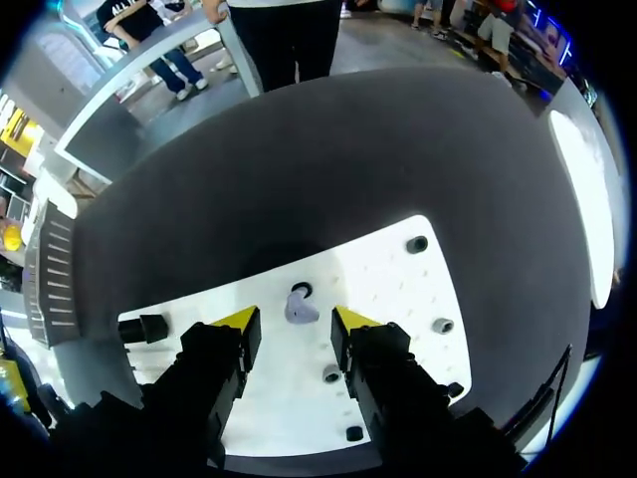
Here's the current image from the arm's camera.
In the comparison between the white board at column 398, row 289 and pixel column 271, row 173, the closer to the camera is the white board at column 398, row 289.
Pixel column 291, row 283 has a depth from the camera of thirteen centimetres.
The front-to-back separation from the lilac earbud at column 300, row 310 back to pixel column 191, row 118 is one hundred five centimetres.
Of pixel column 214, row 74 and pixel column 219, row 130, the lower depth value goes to pixel column 219, row 130.
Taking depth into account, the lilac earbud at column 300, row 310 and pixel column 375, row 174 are eleven centimetres apart.
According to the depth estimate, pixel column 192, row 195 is sixteen centimetres from the camera.
